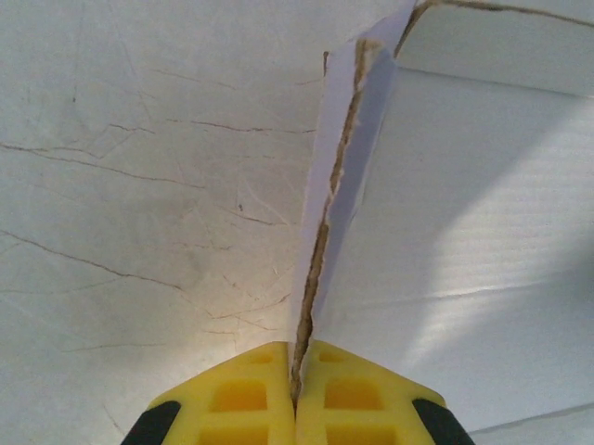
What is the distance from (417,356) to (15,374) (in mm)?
121

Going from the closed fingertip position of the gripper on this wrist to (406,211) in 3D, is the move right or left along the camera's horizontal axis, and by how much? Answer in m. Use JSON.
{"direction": "right", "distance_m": 0.035}

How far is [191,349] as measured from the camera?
9.9 cm

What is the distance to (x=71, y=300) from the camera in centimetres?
8.6

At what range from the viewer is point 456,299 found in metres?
0.13

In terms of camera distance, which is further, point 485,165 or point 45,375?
point 485,165

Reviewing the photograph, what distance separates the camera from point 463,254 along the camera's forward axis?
12.4 cm

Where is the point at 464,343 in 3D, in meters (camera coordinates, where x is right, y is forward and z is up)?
(0.065, 0.137, -0.045)

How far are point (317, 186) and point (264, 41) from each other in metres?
0.04

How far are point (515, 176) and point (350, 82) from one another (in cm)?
6.9

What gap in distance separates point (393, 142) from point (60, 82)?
82mm

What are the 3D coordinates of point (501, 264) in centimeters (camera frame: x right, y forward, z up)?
(7.6, 13.1, -1.5)

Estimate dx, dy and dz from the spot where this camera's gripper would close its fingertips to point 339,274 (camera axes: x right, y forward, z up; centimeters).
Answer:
(1.4, 1.8, 2.0)

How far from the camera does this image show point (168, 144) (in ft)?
0.28

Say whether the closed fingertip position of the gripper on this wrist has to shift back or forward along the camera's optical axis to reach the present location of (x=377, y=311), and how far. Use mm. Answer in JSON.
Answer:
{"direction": "forward", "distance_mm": 27}

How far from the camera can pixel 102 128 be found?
0.259ft

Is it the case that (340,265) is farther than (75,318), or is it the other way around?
(340,265)

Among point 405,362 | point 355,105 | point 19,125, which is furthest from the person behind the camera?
point 405,362

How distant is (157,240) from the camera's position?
3.49 inches

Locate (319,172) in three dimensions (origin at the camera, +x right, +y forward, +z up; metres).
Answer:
(0.007, 0.098, 0.014)

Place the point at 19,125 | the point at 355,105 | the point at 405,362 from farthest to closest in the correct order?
1. the point at 405,362
2. the point at 355,105
3. the point at 19,125

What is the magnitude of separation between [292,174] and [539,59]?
8.5 cm

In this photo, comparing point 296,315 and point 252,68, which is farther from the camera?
point 296,315

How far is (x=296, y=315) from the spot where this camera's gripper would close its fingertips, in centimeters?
1.6

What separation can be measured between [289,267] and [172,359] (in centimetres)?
4.0

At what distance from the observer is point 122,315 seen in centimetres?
9.1

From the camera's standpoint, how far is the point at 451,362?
5.43 inches
